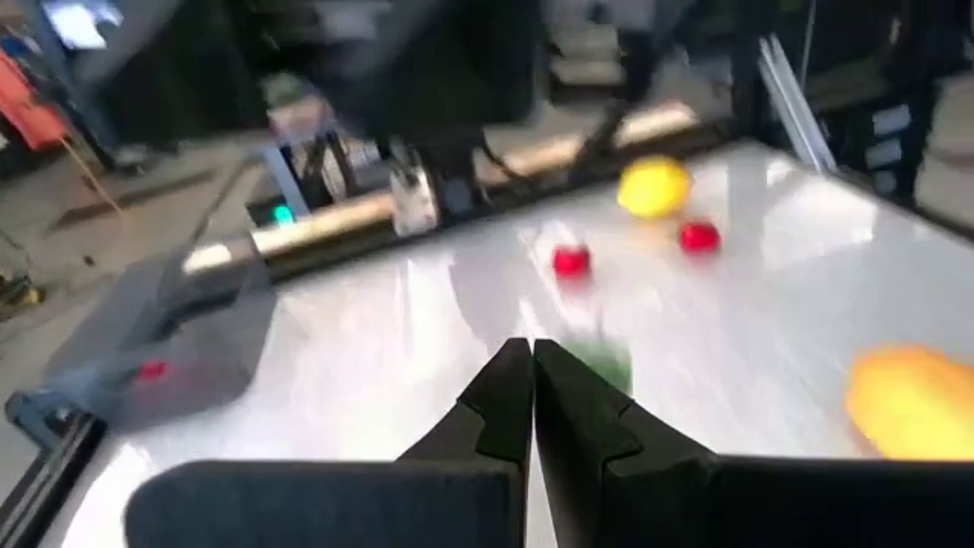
**2 inches of clearance, enough for the yellow lemon at (655, 184)? Return a boolean.**
false

**What's the camera's distance to the yellow lemon at (655, 184) (inches)? Tell me briefly.**
18.7 inches.

